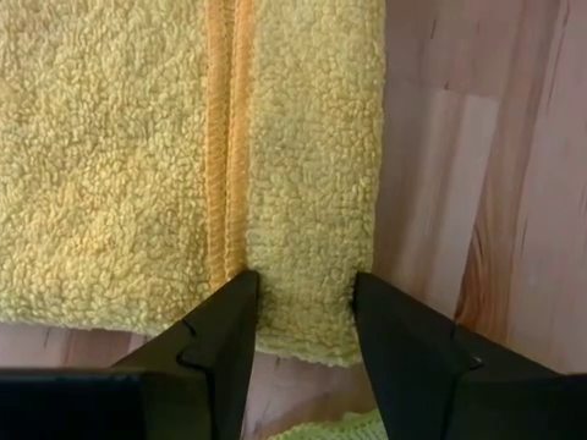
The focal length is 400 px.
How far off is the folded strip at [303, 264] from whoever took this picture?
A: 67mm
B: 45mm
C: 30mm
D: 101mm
D
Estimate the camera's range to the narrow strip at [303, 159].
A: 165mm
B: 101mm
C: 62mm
B
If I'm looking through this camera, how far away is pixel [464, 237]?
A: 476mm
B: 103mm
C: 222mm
B
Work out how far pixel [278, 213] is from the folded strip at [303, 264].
15mm
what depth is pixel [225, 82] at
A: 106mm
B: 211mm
A
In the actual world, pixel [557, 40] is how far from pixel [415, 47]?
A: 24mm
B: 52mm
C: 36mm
C
